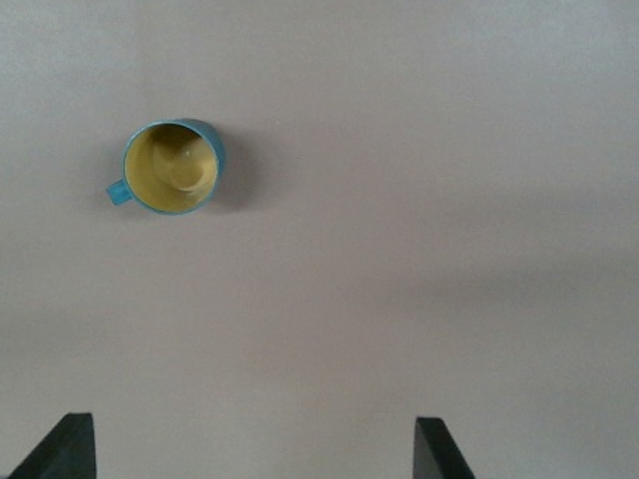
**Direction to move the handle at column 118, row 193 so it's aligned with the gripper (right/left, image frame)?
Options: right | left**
right

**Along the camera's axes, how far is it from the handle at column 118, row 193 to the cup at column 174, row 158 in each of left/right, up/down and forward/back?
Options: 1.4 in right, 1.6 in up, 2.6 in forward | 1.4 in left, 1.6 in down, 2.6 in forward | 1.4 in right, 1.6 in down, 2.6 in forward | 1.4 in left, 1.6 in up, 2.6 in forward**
1.4 in right, 1.6 in up, 2.6 in forward

